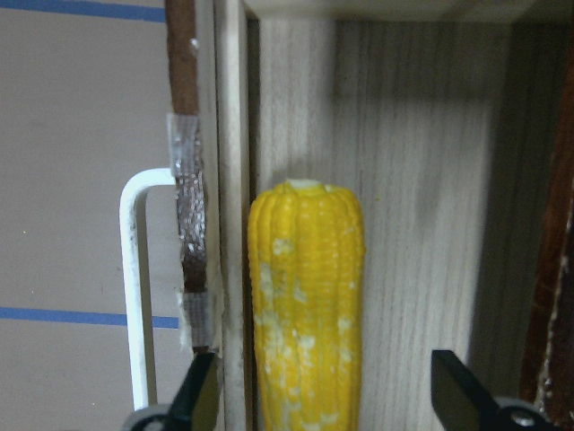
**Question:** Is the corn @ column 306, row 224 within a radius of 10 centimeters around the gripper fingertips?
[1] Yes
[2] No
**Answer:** 1

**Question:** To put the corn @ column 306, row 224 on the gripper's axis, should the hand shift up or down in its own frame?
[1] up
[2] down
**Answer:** 1

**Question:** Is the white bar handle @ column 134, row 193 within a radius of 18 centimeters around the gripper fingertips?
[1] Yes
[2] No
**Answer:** 1

